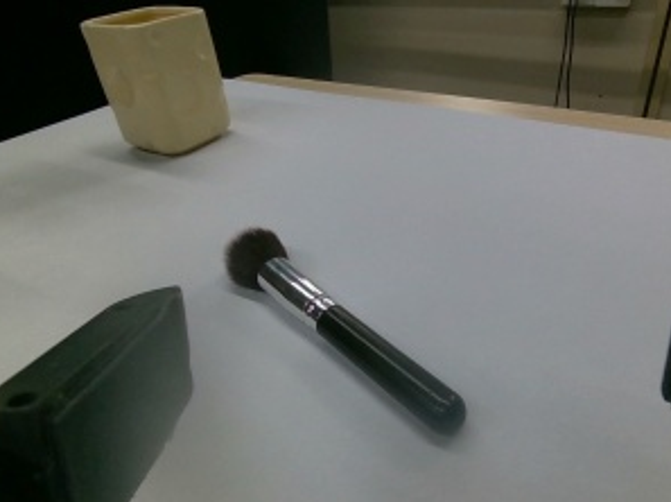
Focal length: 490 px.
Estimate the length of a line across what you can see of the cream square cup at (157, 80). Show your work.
Real size: about 9.8 cm
Edge pixels: (107, 93), (218, 65)
Apparent size = sqrt((218 - 107)^2 + (93 - 65)^2) = 114 px
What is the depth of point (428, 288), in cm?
25.9
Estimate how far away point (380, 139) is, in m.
0.43
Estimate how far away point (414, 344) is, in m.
0.23
